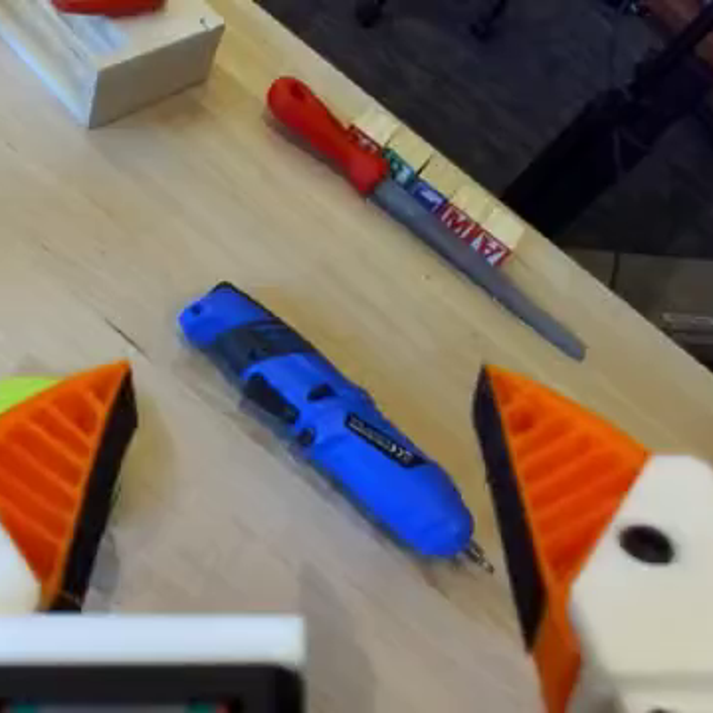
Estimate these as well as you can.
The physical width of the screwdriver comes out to 0.050 meters.
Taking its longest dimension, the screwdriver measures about 0.226 meters.
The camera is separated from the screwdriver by 0.398 meters.
